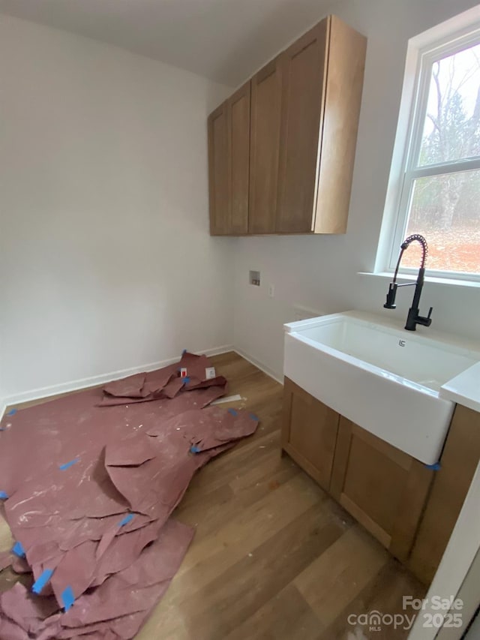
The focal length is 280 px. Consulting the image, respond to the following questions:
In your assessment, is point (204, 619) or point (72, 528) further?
point (72, 528)

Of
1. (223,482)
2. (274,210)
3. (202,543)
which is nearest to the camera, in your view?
(202,543)

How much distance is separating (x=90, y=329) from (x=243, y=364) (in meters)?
1.51

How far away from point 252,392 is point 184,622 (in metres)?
1.52

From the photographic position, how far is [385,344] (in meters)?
1.51

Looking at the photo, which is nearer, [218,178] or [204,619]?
[204,619]

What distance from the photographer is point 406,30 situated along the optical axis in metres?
1.40

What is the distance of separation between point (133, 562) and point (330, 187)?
2.13m

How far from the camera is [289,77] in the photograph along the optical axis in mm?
1623

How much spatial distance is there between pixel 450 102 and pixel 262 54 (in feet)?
4.78

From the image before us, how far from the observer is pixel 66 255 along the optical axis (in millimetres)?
2221

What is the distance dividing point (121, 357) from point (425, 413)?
8.07 ft

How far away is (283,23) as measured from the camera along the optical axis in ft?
5.83

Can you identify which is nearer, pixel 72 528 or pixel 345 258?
pixel 72 528

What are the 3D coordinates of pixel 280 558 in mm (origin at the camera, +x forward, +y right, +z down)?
(1229, 179, 1062)

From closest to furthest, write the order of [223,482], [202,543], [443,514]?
[443,514] < [202,543] < [223,482]

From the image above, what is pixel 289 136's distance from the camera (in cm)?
168

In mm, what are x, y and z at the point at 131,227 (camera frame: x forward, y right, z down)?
(2426, -952, -810)

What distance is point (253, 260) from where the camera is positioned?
2762 millimetres

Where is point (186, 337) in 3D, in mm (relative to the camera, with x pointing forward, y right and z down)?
(2979, -578, 186)

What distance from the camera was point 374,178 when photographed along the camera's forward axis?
1616mm

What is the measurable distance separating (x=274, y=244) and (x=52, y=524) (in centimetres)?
234

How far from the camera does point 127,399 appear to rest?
7.54 feet
